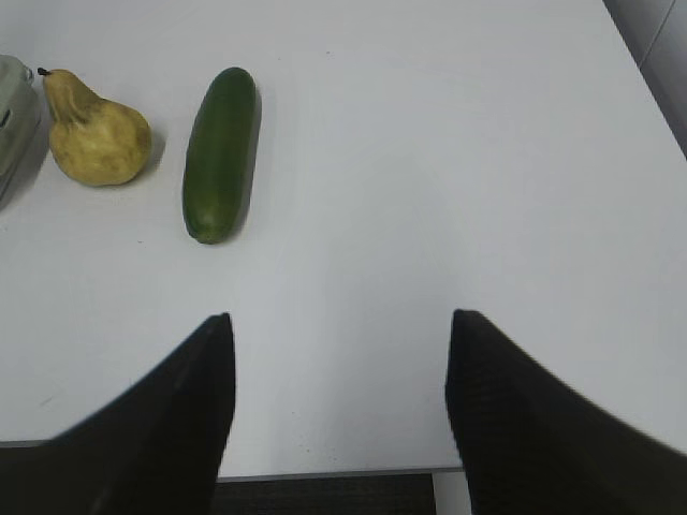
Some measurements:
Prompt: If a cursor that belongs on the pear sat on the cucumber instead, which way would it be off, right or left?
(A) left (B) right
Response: B

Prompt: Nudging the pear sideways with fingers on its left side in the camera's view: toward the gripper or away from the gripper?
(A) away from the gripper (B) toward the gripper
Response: B

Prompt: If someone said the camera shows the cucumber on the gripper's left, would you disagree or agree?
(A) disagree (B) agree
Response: B

